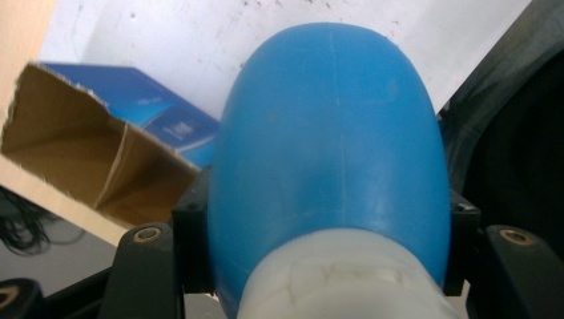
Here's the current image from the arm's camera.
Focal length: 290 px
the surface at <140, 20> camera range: 14.8 inches
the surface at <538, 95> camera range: 17.2 inches
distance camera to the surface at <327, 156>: 2.6 inches
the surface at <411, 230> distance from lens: 2.6 inches
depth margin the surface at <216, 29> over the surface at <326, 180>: 12.2 inches
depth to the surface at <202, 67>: 15.4 inches
